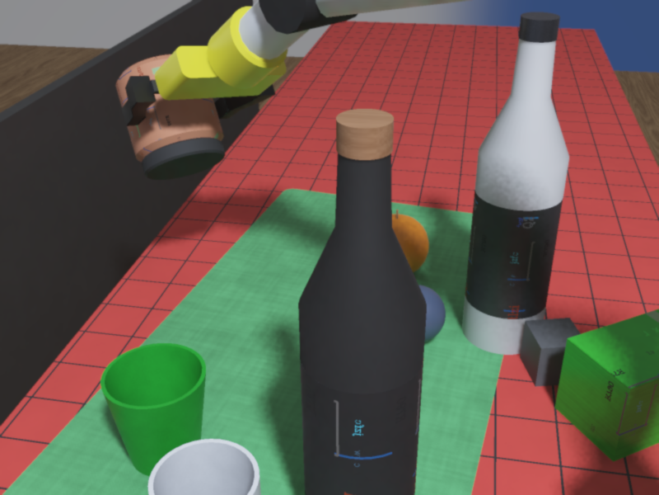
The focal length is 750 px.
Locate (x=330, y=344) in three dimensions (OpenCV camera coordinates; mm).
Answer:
(1, 54, 420)

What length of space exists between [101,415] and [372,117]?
38.8cm

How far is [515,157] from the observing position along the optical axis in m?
0.616

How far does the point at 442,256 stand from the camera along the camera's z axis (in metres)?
0.865

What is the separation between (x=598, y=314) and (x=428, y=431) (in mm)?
253

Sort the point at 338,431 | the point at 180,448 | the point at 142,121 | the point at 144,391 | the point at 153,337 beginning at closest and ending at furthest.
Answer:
the point at 338,431 < the point at 180,448 < the point at 144,391 < the point at 142,121 < the point at 153,337

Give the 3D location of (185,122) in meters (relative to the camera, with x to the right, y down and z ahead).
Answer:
(-0.130, -0.113, 0.684)

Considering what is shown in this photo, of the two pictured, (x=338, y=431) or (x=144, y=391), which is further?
(x=144, y=391)

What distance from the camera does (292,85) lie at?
1.439 metres

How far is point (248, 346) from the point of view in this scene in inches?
28.37

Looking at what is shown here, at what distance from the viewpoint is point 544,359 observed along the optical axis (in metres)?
0.651

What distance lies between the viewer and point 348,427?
0.445m

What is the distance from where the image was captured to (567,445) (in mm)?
603

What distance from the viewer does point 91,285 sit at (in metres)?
1.211

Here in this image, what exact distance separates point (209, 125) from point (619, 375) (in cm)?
41.1

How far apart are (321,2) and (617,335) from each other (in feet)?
1.142

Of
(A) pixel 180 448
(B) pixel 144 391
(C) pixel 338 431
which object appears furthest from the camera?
(B) pixel 144 391

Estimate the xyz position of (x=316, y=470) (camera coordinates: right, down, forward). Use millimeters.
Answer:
(-8, 141, 478)

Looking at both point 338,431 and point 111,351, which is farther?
point 111,351

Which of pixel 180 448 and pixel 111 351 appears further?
pixel 111 351

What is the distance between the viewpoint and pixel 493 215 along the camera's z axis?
64.6 cm

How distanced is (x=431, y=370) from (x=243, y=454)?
24.6 cm

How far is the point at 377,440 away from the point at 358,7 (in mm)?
274
